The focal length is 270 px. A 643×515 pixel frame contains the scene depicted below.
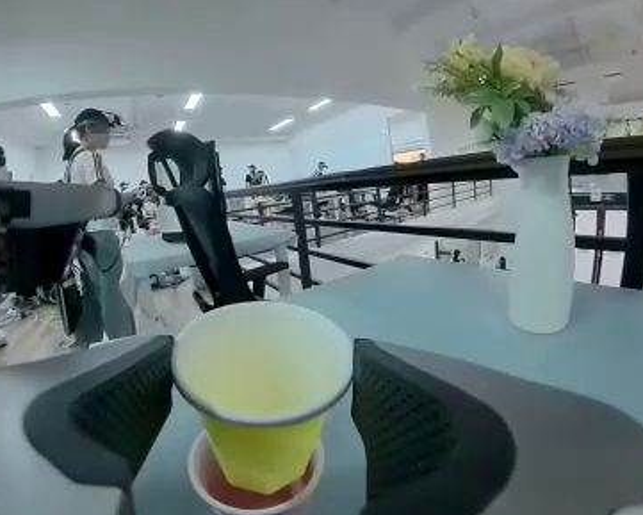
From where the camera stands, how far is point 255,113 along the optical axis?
453.6cm

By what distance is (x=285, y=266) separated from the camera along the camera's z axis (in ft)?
4.196

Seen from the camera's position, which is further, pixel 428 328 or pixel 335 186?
pixel 335 186

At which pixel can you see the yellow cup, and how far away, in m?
(260, 400), 0.089 m

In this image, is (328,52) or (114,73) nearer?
(114,73)

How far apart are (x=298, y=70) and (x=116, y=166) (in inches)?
144.65

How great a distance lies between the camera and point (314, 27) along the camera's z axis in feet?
9.198

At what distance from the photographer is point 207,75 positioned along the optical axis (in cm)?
228.6

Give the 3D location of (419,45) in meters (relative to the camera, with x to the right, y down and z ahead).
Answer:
(1.921, -3.628, 3.917)

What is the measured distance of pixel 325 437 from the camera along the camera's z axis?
0.833 ft

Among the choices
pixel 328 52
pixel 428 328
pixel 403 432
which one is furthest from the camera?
pixel 328 52

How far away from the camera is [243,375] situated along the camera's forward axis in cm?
9.2

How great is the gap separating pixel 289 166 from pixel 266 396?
5.361 meters

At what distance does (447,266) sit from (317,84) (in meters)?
3.372

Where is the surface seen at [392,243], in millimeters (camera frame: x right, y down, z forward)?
(1071, -200, 4110)

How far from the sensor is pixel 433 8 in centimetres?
304.1

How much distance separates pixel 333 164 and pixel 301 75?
89.67 inches

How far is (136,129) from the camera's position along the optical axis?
12.540ft
